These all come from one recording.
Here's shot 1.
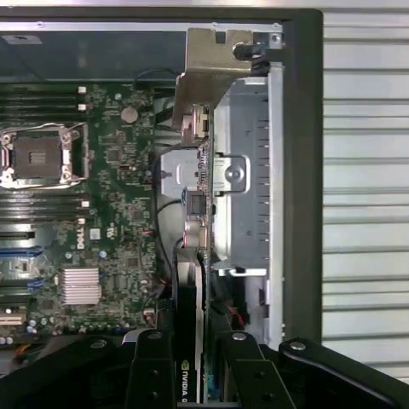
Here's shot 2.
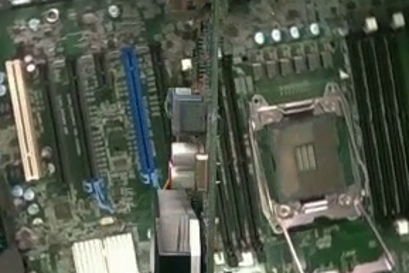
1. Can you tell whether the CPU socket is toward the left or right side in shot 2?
right
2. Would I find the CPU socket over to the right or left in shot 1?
left
